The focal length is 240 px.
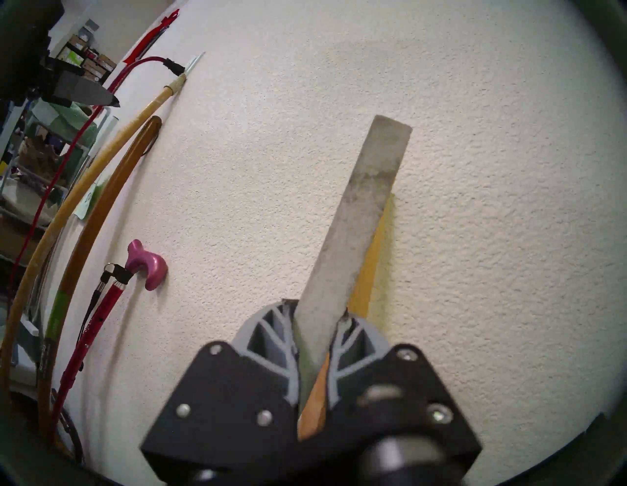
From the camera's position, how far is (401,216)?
0.19m

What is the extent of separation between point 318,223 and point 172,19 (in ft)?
6.67

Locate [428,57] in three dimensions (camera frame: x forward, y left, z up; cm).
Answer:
(23.1, -13.2, 20.0)

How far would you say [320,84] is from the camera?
0.29 meters

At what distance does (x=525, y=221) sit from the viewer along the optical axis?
148 millimetres

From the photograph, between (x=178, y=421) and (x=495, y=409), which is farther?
(x=495, y=409)

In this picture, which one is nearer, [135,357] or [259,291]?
[259,291]

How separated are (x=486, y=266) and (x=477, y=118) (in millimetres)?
132

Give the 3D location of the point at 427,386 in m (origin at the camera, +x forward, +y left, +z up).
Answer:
(0.062, -0.033, -0.042)

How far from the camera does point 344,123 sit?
252 mm

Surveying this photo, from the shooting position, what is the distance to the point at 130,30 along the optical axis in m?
2.17

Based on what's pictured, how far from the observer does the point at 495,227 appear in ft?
0.52

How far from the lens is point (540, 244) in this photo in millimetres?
139

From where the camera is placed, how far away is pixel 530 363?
0.12 metres

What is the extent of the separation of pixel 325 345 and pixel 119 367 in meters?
0.38

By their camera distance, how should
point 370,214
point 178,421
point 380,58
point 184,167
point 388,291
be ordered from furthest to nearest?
point 184,167 → point 380,58 → point 388,291 → point 370,214 → point 178,421

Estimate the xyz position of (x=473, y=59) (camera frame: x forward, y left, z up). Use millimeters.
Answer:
(205, -170, 186)

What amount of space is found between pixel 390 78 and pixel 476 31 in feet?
0.41

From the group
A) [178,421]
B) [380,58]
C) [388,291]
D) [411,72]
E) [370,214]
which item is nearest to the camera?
[178,421]

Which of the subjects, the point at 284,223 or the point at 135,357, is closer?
the point at 284,223

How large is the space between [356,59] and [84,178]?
495 mm

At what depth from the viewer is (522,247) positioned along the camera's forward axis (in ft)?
0.48

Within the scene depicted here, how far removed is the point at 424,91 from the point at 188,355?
0.37 metres
